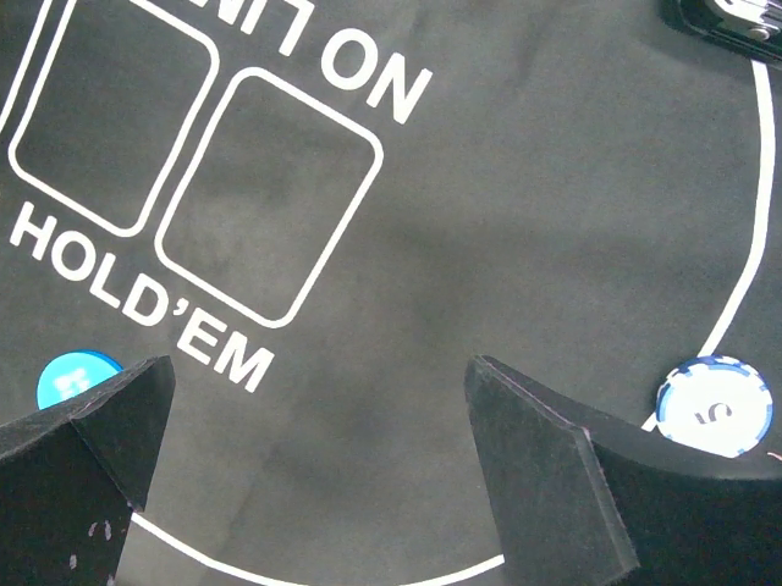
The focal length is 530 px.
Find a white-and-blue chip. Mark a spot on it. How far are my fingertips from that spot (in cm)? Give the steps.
Where the fingertips would meet: at (318, 366), depth: about 14.9 cm
White-and-blue chip: at (714, 412), depth: about 20.4 cm
Ahead = object depth - fingertip depth = 20.4 - 14.9 = 5.5 cm
Right of the fingertips: about 15.4 cm
Down from the fingertips: about 2.5 cm
Total distance = sqrt(ahead^2 + right^2 + down^2) = sqrt(5.5^2 + 15.4^2 + 2.5^2) = 16.5 cm
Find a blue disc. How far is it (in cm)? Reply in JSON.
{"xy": [81, 369], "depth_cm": 25.0}
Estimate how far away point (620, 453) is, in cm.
7.9
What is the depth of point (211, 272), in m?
0.236
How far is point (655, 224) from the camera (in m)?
0.203
